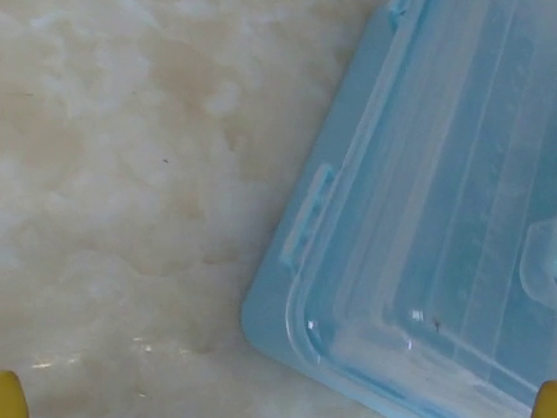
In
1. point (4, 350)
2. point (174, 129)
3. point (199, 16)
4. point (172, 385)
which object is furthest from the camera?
point (199, 16)

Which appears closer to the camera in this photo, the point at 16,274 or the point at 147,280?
the point at 16,274

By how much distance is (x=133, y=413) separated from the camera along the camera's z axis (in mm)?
229

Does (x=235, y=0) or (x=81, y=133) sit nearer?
(x=81, y=133)

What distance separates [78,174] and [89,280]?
0.050 m

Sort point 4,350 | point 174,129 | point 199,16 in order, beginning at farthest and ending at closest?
point 199,16 > point 174,129 > point 4,350

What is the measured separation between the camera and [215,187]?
0.271m

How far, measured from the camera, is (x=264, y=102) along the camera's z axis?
29.7 cm

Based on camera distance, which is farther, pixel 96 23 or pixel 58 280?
pixel 96 23

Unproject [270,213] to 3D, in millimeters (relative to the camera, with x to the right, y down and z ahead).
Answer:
(-5, 3, 283)

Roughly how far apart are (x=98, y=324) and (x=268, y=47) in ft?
0.605

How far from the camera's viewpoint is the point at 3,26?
0.779 ft

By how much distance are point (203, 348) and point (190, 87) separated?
0.454ft

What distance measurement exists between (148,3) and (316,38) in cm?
10.7

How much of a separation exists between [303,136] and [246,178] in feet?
0.158

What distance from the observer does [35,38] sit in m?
0.243

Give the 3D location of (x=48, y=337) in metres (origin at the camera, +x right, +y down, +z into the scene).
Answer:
(-0.101, 0.056, 0.220)

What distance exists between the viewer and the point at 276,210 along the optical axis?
285 mm

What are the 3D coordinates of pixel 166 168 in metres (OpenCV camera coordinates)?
(-0.057, -0.021, 0.261)

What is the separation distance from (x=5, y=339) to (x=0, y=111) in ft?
0.335

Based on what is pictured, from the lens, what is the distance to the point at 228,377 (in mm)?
253

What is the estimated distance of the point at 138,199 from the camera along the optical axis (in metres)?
0.251

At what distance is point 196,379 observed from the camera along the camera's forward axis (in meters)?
0.246
